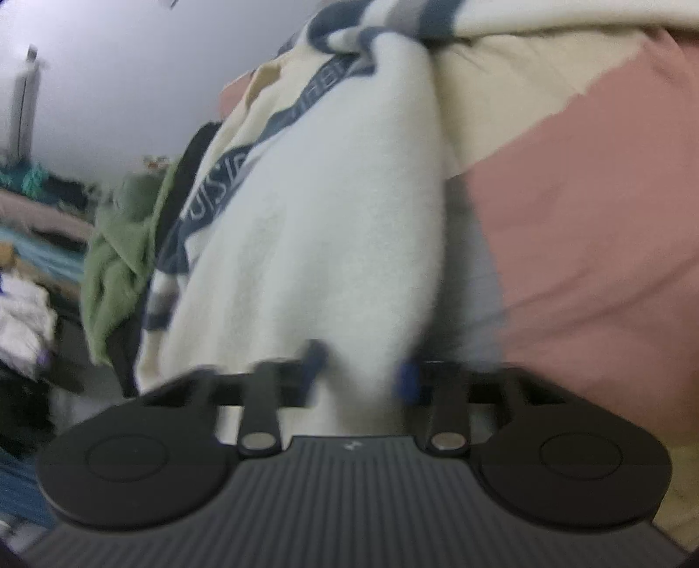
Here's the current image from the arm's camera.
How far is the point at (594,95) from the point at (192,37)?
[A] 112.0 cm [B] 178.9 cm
B
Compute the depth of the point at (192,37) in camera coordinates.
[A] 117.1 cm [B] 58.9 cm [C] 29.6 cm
A
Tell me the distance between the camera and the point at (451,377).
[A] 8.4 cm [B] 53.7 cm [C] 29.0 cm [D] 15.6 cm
A
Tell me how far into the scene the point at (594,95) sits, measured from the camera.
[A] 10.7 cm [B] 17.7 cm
A
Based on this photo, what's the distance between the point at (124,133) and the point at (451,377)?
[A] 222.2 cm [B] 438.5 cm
A
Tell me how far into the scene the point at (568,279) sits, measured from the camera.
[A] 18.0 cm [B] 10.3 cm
B
